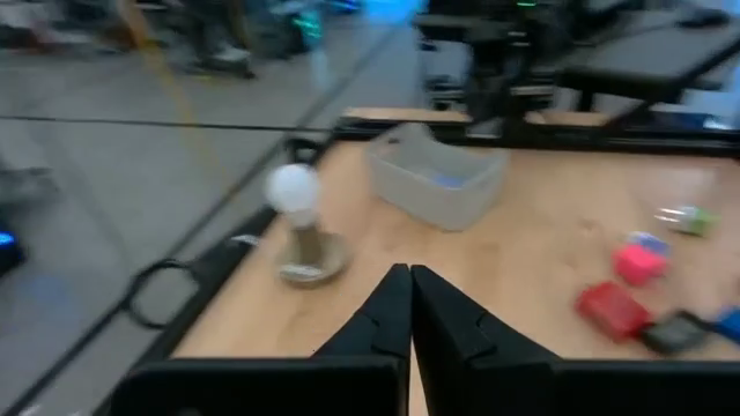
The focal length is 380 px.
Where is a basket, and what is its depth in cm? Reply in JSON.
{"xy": [448, 194], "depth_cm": 51.0}
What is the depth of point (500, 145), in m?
0.74
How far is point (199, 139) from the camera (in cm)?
290.4
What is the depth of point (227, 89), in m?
3.84
